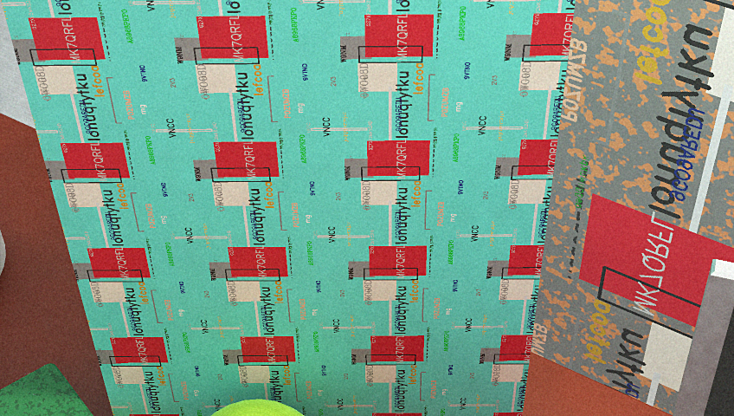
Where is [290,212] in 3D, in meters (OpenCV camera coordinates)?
(-0.029, 0.002, 0.466)

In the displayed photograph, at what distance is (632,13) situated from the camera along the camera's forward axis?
0.634 metres

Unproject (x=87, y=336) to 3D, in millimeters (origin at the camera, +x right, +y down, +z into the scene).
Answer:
(-139, 64, 613)

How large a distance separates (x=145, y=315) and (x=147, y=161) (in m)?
0.087

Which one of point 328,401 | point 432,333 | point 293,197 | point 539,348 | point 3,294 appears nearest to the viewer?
point 293,197

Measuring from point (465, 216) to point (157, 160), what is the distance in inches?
4.58

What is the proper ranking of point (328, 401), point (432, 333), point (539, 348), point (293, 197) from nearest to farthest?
point (293, 197), point (432, 333), point (328, 401), point (539, 348)

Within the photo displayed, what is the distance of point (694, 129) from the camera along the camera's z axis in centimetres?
65.9

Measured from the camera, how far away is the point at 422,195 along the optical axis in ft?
1.507

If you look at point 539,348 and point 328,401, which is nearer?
point 328,401

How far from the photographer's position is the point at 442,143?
0.441 m

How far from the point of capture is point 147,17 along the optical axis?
1.320ft

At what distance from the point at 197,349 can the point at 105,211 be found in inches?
3.44

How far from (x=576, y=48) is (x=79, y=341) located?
30.3cm

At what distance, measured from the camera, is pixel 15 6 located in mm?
399

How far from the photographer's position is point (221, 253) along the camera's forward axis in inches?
18.98

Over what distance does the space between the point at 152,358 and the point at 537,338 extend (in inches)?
14.90

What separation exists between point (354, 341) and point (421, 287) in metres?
0.044

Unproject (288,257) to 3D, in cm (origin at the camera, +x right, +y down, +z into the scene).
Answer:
(-3.1, 2.0, 48.4)

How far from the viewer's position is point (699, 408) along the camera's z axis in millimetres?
405

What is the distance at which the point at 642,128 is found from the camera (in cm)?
67.8

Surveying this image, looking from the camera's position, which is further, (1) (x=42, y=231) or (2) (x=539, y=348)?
(2) (x=539, y=348)
